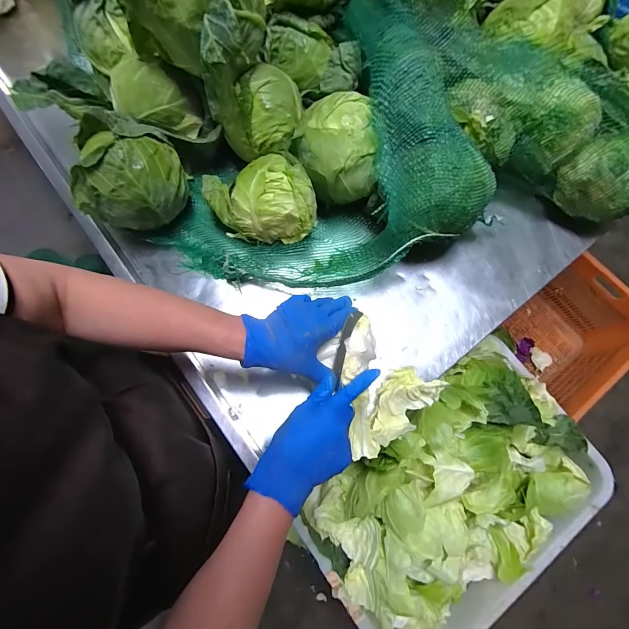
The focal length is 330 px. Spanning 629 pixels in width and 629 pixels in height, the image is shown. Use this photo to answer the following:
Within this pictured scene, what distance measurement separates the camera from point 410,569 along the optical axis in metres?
0.61

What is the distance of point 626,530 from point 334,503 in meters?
1.49

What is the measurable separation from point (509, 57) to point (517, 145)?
0.13 m

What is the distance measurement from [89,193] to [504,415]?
0.84 m

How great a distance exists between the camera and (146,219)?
0.53 meters

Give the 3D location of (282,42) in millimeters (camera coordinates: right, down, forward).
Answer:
(-53, -457, 559)

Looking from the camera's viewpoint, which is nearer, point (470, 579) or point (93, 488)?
point (93, 488)

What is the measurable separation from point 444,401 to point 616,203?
17.11 inches

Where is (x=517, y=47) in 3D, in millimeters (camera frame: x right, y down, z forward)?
(313, -411, 513)

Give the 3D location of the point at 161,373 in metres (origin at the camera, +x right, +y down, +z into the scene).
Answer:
(-0.206, 0.081, 0.445)

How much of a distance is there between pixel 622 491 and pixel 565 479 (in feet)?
3.57

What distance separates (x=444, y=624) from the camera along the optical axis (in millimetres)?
690

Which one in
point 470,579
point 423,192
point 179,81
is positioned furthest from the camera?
point 470,579

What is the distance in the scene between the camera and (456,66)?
1.766 ft

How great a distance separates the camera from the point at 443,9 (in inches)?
20.10

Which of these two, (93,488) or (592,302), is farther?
(592,302)

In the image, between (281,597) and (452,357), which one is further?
(281,597)

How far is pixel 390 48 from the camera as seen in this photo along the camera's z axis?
472mm

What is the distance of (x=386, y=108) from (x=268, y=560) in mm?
568

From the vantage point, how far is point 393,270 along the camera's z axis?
23.75 inches

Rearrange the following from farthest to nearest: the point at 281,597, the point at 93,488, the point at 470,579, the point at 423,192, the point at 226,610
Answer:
the point at 281,597 > the point at 470,579 > the point at 423,192 > the point at 226,610 > the point at 93,488

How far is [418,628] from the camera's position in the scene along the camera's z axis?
700 mm

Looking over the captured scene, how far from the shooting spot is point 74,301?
0.31m
